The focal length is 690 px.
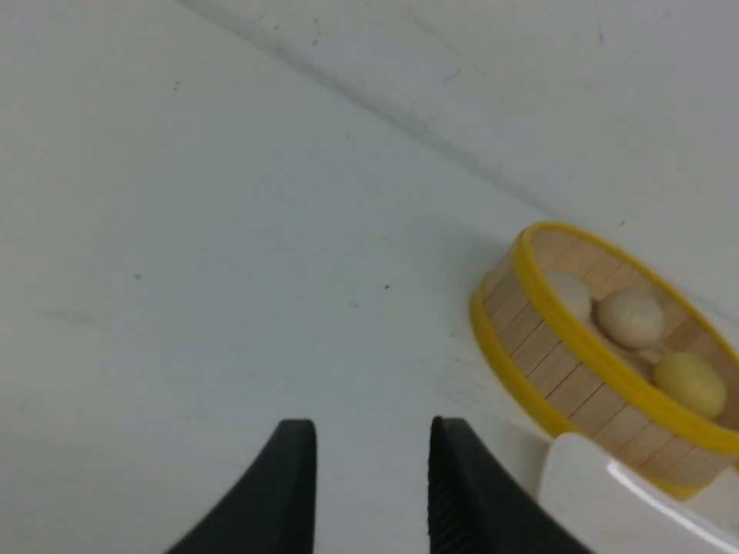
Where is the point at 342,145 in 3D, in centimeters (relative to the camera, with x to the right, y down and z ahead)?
(-2.4, -12.0, 62.9)

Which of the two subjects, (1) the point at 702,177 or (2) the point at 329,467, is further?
(1) the point at 702,177

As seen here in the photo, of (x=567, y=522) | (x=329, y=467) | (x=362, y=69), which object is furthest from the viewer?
(x=362, y=69)

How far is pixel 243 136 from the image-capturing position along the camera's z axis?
534 mm

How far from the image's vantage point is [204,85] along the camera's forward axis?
0.57 m

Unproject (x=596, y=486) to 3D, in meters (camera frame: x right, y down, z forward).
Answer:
(0.131, 0.121, 0.405)

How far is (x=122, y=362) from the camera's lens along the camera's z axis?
0.29 m

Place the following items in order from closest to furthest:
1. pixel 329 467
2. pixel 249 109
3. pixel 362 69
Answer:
pixel 329 467, pixel 249 109, pixel 362 69

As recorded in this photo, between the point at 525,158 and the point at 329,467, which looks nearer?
the point at 329,467

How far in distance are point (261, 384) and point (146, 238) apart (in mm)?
107

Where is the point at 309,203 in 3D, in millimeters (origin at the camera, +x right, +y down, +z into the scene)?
(-44, -53, 501)

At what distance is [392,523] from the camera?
30.6 cm

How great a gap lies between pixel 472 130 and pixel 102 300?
542 mm

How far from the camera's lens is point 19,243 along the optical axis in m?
0.32

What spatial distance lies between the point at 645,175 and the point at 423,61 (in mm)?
285

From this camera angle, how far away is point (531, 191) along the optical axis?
2.660ft

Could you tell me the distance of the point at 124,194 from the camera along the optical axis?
1.281 ft

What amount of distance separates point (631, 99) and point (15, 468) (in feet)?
2.29

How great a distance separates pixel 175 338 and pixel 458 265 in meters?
0.28

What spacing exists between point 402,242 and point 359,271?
79mm

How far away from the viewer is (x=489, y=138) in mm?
778

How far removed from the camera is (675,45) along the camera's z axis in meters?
0.72

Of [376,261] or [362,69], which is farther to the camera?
[362,69]
